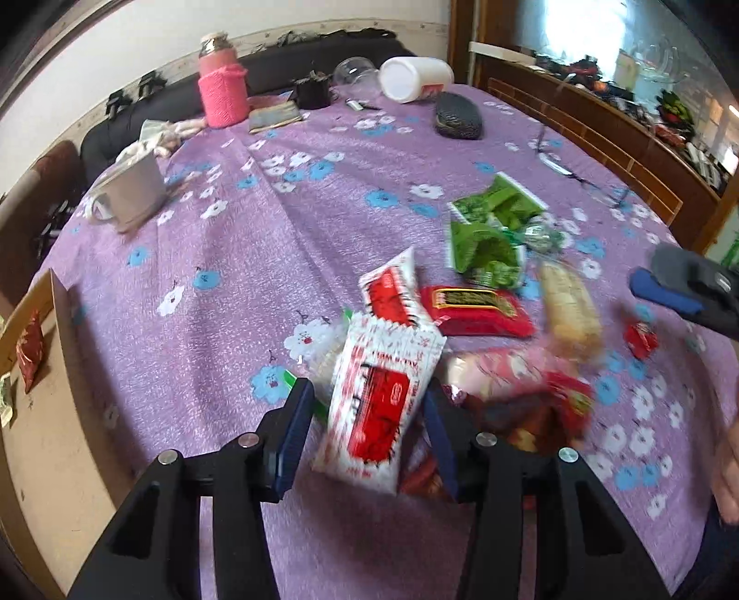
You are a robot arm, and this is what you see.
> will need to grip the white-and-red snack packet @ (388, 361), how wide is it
Edge to edge, the white-and-red snack packet @ (388, 361) spans 0.034 m.
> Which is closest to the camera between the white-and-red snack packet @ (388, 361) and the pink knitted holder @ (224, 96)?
Comparing the white-and-red snack packet @ (388, 361) with the pink knitted holder @ (224, 96), the nearer to the camera is the white-and-red snack packet.
